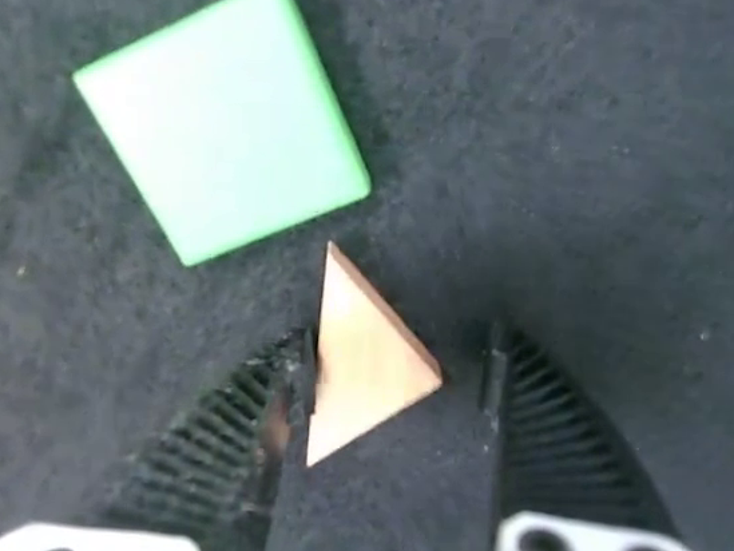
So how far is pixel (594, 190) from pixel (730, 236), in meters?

0.028 m

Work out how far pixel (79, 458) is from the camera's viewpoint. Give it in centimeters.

13.5 cm

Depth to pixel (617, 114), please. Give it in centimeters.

10.5 cm

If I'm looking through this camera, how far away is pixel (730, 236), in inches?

4.5 in

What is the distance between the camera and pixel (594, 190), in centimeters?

11.1 cm

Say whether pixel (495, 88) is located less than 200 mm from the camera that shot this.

yep

